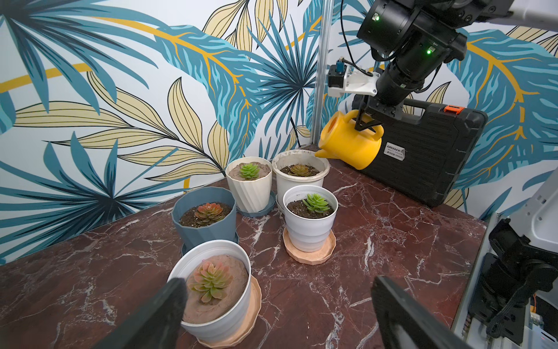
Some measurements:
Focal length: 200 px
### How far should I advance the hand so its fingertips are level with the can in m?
0.375 metres

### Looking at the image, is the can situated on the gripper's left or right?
right

